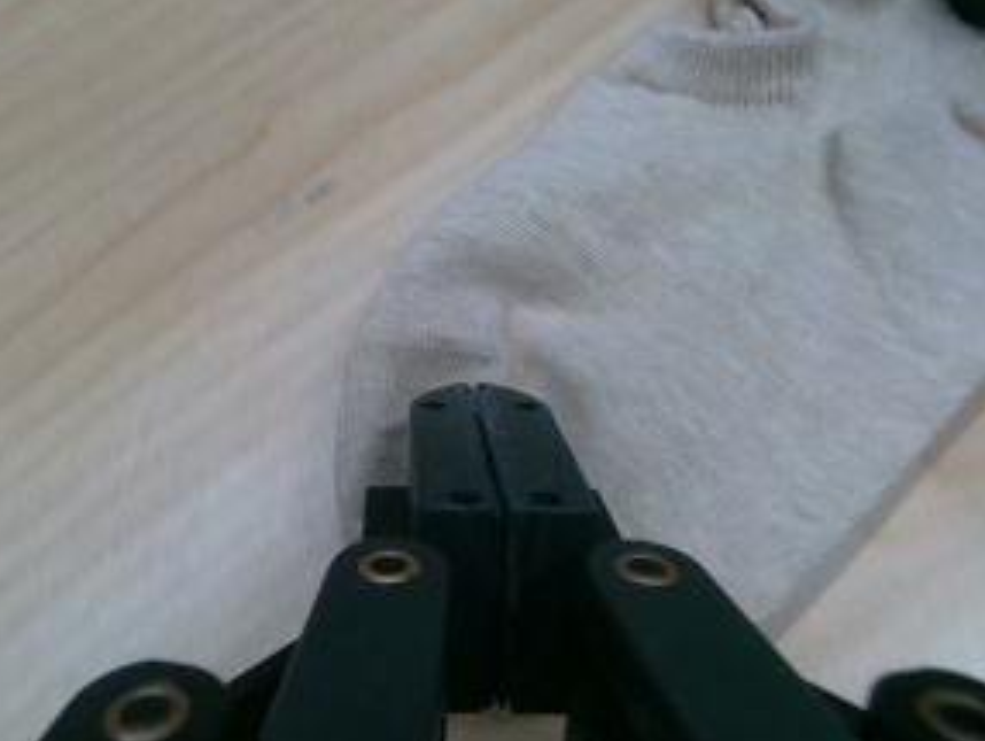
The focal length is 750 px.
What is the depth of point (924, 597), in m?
0.106
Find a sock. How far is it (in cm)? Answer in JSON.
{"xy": [755, 263], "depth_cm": 11.3}
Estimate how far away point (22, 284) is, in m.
0.142
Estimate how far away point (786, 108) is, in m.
0.135
